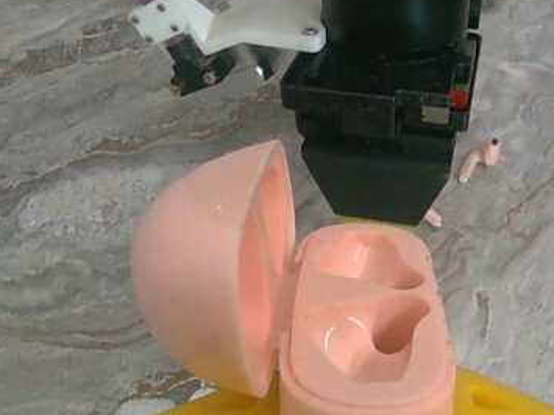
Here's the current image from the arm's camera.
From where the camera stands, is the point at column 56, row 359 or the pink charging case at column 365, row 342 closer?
the pink charging case at column 365, row 342
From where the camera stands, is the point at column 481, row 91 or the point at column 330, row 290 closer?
the point at column 330, row 290
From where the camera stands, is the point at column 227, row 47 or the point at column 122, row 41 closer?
the point at column 227, row 47
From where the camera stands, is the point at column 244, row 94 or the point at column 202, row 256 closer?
the point at column 202, row 256
